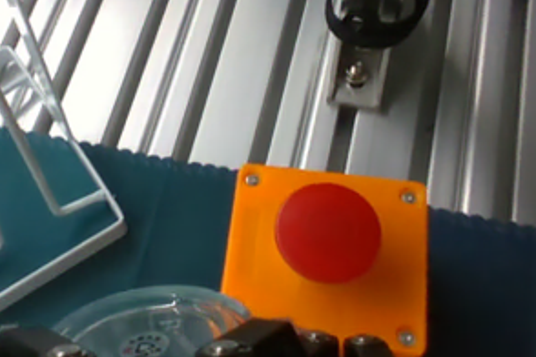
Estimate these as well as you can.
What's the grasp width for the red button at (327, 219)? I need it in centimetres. 3.9
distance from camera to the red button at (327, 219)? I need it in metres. 0.314
